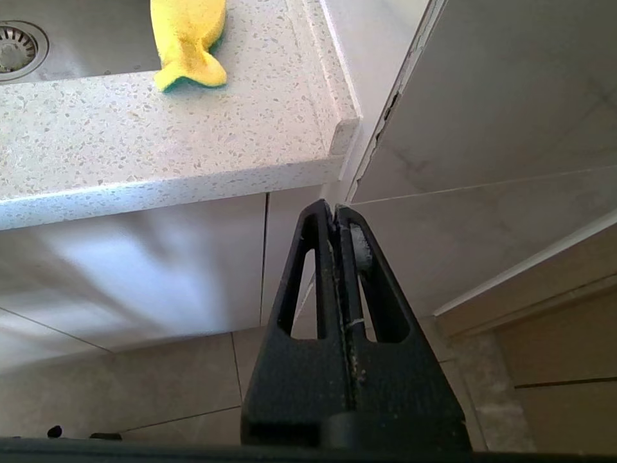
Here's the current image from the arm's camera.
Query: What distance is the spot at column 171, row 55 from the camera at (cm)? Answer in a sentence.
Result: The camera sees the spot at column 171, row 55 at a depth of 30.3 cm.
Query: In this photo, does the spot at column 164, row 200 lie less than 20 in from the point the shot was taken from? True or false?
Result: true
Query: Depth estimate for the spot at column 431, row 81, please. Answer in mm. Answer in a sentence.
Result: The camera sees the spot at column 431, row 81 at a depth of 224 mm.
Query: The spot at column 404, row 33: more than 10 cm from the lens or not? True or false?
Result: true
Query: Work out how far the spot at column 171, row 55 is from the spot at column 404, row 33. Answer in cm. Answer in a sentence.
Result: The direct distance between the spot at column 171, row 55 and the spot at column 404, row 33 works out to 18.4 cm.
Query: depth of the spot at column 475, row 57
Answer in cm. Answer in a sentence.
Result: The distance from the camera to the spot at column 475, row 57 is 21.5 cm.
